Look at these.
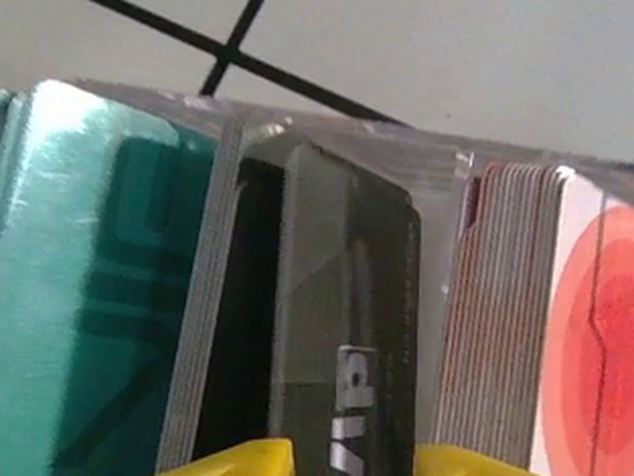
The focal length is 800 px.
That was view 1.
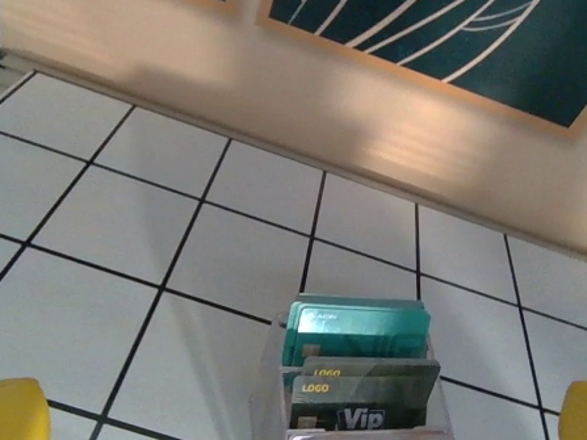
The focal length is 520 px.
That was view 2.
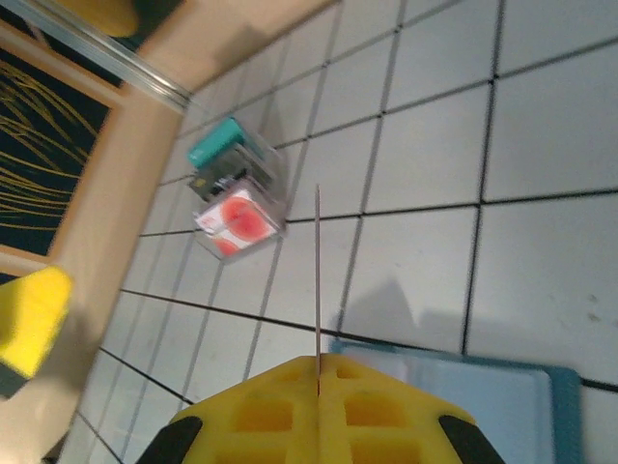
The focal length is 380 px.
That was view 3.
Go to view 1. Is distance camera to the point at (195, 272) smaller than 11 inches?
yes

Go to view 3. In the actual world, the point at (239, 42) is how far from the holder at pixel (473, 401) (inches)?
The actual distance between the point at (239, 42) and the holder at pixel (473, 401) is close to 25.2 inches.

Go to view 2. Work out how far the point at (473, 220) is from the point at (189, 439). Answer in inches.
As the crow flies, the point at (473, 220) to the point at (189, 439) is 15.2 inches.

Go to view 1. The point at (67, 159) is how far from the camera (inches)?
The range from the camera to the point at (67, 159) is 4.7 inches.

